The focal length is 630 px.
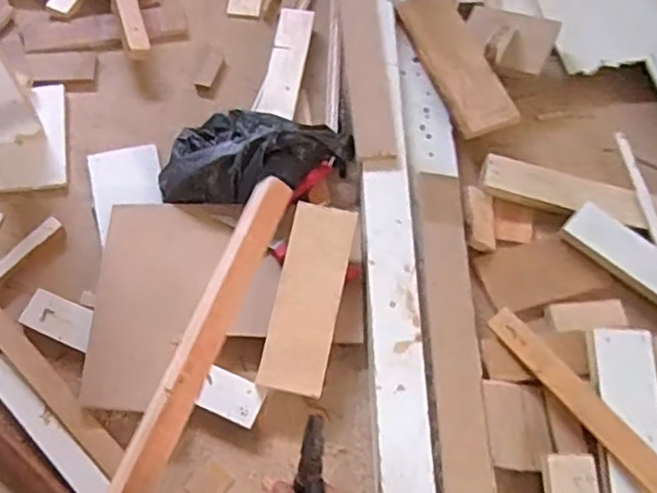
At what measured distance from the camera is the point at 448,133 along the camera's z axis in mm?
838

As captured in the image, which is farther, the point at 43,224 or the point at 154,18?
the point at 154,18

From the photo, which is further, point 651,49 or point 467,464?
point 651,49

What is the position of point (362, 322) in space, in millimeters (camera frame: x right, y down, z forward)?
(34, 87, 720)

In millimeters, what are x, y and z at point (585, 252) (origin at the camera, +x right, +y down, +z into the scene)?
(291, 10, 790)

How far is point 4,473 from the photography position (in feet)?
1.996

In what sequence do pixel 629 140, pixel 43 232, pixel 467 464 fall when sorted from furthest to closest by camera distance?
pixel 629 140, pixel 43 232, pixel 467 464

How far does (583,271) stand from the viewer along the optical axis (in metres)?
0.784

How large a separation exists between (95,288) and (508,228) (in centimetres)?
49.8

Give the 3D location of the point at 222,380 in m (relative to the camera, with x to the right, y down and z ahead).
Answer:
(-0.118, 0.147, 0.669)

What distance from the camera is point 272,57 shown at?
86.6 cm

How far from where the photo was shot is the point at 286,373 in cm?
67.3

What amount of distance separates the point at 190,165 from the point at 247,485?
0.374m

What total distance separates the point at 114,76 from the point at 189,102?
0.117 meters

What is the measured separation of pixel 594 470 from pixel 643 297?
22.1 centimetres

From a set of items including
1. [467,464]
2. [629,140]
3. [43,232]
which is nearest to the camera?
[467,464]

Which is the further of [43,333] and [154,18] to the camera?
[154,18]

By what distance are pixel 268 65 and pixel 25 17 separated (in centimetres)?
37.0

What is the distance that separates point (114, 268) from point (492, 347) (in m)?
0.430

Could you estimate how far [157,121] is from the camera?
2.742ft

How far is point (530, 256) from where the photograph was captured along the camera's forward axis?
2.573 ft

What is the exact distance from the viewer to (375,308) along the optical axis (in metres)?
0.706

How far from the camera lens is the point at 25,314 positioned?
0.678m
